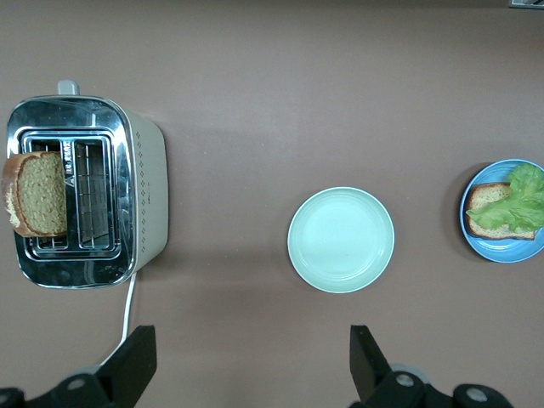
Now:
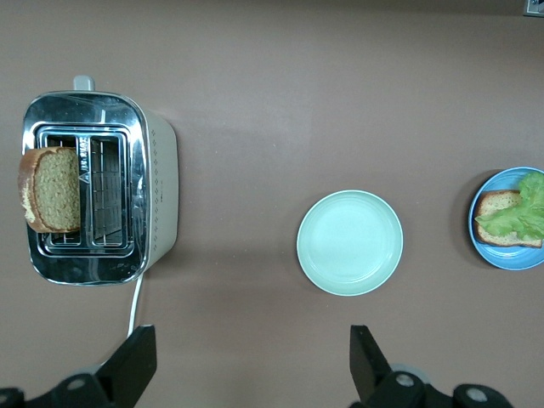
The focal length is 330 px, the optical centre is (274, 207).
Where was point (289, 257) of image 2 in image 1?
[281, 255]
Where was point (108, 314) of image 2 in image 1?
[102, 317]
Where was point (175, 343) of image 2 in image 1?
[170, 345]
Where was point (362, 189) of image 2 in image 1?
[352, 186]
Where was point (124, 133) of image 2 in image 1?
[108, 136]
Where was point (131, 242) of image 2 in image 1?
[118, 244]
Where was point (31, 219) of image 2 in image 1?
[16, 224]
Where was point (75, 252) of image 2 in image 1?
[62, 255]
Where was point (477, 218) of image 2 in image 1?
[468, 212]
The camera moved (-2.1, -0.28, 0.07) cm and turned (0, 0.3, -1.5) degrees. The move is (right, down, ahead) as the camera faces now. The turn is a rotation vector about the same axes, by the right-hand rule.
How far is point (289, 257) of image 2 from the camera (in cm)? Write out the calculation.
Same point in image 1: (281, 255)
Lens distortion: small
With the camera's turn undone = (281, 255) rotated by (0, -0.3, 1.5) degrees = (278, 255)
Shift in x = 278 - 289 = -11 px
Pixels from centre = 278 - 274 = 4 px
Depth = (focal length * move right - pixels from centre * move ahead) / shift = (330 * (-2.1) - 4 * 0.07) / (-11) = (-693 - 0.28) / (-11) = -693.28 / (-11) = 63.0 cm
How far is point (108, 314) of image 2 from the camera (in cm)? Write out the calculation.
Same point in image 1: (102, 317)
Lens distortion: small
With the camera's turn undone = (102, 317) rotated by (0, -0.3, 1.5) degrees = (97, 313)
Shift in x = 97 - 108 = -11 px
Pixels from centre = 97 - 274 = -177 px
Depth = (focal length * move right - pixels from centre * move ahead) / shift = (330 * (-2.1) - (-177) * 0.07) / (-11) = (-693 - (-12.39)) / (-11) = -680.61 / (-11) = 61.9 cm
